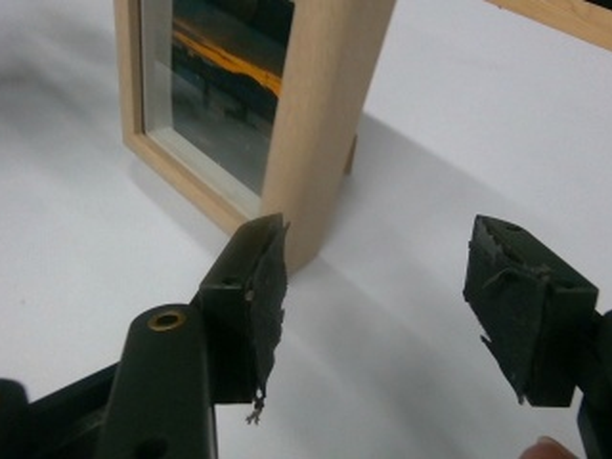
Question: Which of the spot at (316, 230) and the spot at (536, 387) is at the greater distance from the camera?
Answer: spot at (316, 230)

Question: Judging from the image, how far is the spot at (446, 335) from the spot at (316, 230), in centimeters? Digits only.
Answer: 7

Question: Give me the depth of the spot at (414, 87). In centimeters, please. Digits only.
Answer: 26

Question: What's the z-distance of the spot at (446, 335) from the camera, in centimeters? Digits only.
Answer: 17

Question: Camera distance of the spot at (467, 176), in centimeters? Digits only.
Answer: 21

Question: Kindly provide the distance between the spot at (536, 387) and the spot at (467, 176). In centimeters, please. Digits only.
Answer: 16

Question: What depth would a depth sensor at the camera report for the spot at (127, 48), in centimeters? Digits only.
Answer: 19

